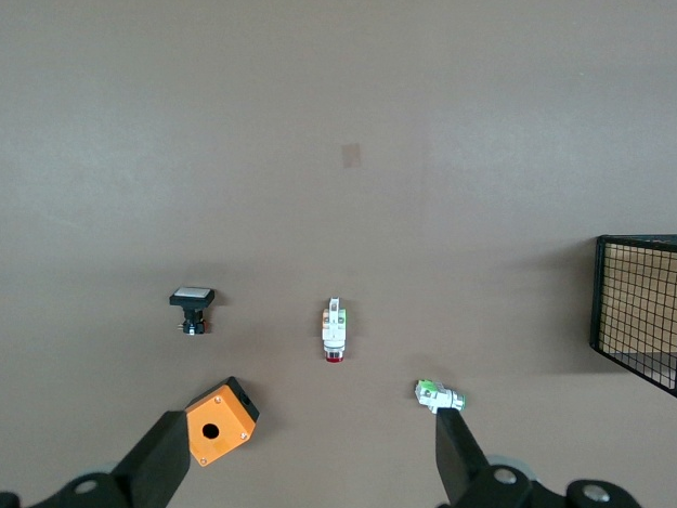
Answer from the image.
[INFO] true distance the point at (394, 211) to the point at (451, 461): 44.6 cm
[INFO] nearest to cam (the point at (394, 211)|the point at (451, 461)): the point at (451, 461)
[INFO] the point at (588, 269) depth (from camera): 55.9 cm
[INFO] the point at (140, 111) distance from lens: 54.7 cm
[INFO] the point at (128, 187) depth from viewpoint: 56.0 cm
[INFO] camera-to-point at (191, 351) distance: 58.5 cm
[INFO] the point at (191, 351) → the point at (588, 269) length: 55.6 cm
